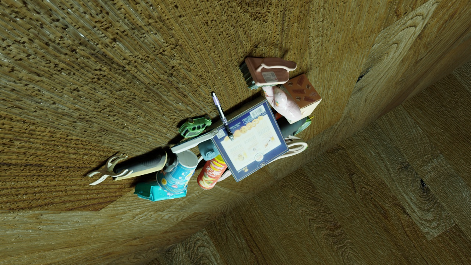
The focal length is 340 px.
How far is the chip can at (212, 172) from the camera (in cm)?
112.9
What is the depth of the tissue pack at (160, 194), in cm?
100.7
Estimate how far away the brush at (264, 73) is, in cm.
74.0
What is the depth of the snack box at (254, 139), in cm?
93.9
